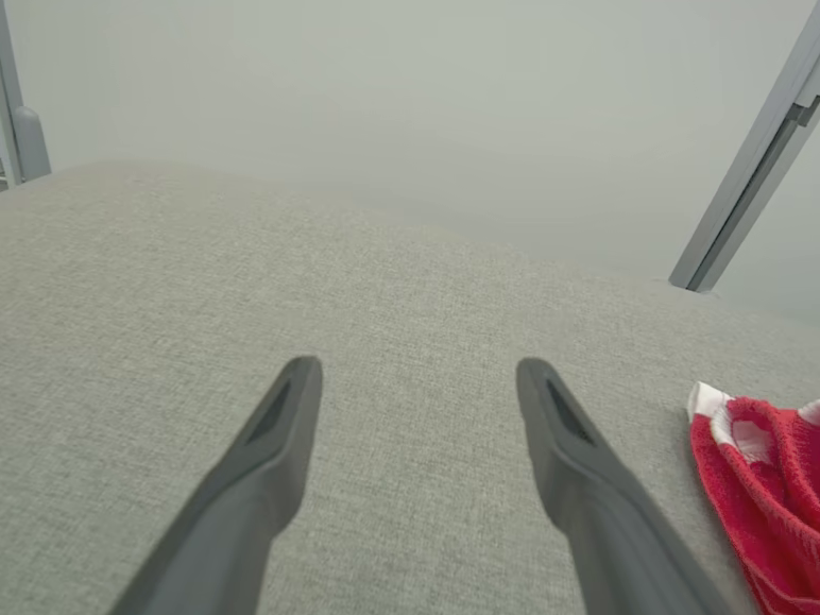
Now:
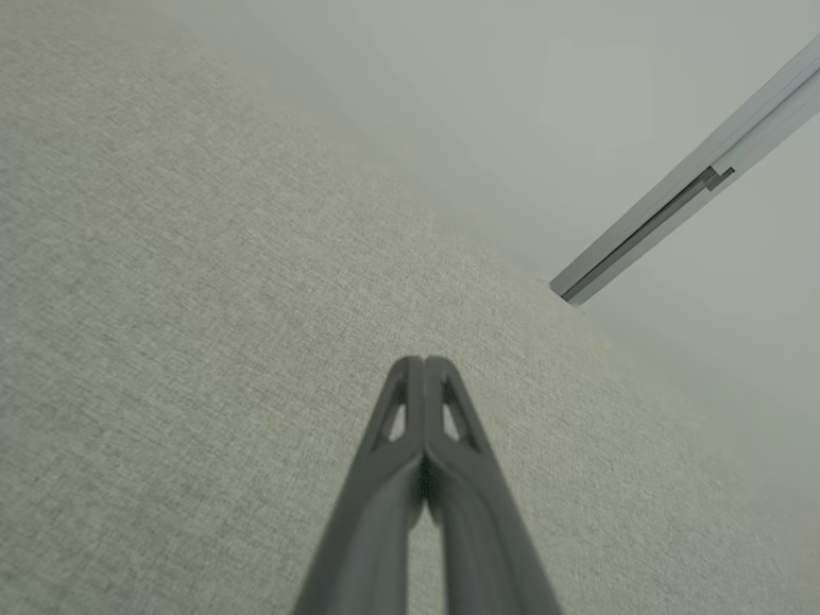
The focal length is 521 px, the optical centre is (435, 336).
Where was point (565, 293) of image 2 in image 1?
[690, 282]
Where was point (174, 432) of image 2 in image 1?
[365, 519]
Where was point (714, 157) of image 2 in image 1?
[794, 92]
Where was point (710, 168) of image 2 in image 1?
[794, 104]
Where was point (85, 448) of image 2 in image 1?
[298, 551]
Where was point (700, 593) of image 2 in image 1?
out of view
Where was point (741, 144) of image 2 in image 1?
[818, 69]
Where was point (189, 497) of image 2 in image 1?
[394, 573]
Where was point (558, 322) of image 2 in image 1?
[690, 312]
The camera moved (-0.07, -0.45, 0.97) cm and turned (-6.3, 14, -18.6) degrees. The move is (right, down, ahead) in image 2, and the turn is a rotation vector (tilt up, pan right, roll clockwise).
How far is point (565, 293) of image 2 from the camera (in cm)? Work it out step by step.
Match in image 1: (690, 282)
Lens distortion: small
With the camera's turn undone = (690, 282) rotated by (6.3, -14, 18.6) degrees = (562, 290)
Shift in x = 562 - 565 = -3 px, too small to triangulate
Depth: about 79.2 cm
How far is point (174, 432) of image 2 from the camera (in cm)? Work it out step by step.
Match in image 1: (365, 519)
Lens distortion: small
With the camera's turn undone = (365, 519) rotated by (6.3, -14, 18.6) degrees = (185, 415)
Shift in y = 415 - 432 = -17 px
Pixels from centre = 415 - 336 = 79 px
Depth = (focal length * move down - pixels from centre * move ahead) / shift = (521 * (-0.45) - 79 * 0.97) / (-17) = (-234.45 - 76.63) / (-17) = -311.08 / (-17) = 18.3 cm
